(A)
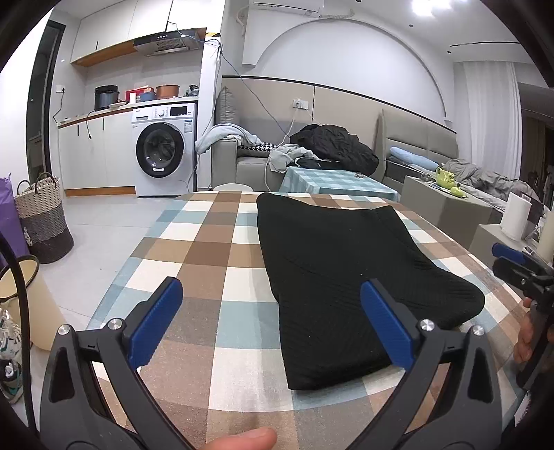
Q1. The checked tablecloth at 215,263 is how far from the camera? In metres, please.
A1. 0.32 metres.

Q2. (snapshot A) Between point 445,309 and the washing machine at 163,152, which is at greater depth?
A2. The washing machine at 163,152.

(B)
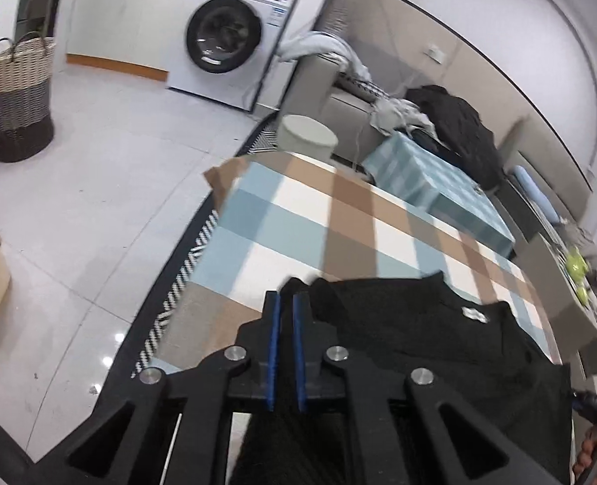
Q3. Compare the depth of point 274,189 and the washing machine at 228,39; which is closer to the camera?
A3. Point 274,189.

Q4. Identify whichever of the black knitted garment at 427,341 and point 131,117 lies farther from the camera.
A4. Point 131,117.

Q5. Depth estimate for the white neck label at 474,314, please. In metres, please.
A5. 0.31 metres.

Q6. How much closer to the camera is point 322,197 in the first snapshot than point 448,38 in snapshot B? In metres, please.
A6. 0.83 metres.

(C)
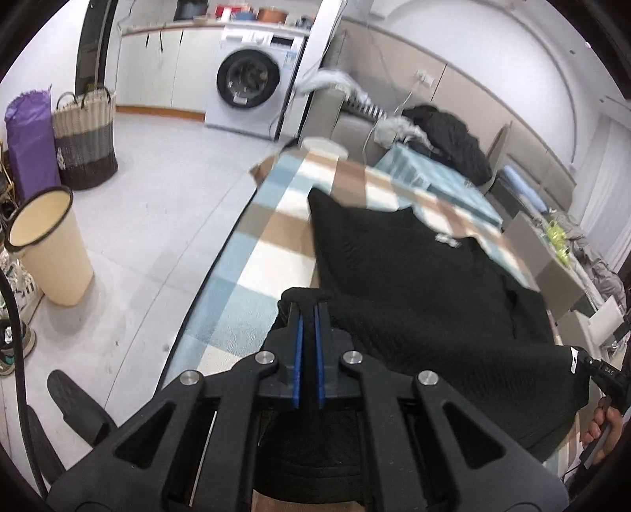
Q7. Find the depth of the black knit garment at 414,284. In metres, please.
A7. 0.29 metres.

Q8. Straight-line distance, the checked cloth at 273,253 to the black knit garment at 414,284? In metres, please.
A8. 0.18 metres.

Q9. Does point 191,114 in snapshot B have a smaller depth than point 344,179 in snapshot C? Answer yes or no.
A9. No.

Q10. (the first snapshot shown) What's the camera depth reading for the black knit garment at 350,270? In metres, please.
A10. 0.30 metres.

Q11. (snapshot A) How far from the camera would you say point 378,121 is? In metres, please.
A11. 2.45 metres.

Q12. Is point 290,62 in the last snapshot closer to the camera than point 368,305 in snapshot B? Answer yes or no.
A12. No.

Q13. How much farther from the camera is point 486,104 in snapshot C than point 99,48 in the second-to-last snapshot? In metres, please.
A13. 0.28 metres.

